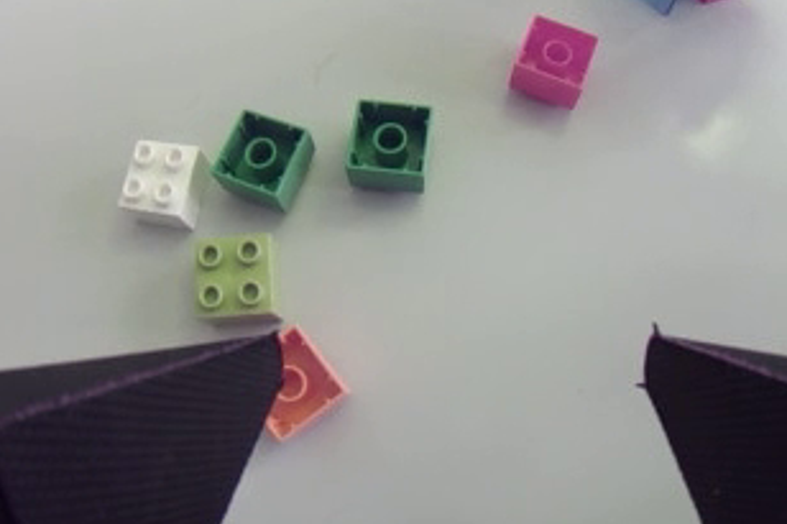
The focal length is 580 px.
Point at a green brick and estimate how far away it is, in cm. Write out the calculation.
Pixel: (387, 164)
Opposite edges: (352, 142), (428, 150)
Apparent span = sqrt((428 - 352)^2 + (150 - 142)^2) = 76 px
True span: about 3.2 cm
Depth = focal length * true span / apparent span = 580 * 3.2 / 76 = 24.4 cm
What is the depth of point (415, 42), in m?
0.27
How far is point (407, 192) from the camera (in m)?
0.24
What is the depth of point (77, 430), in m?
0.05
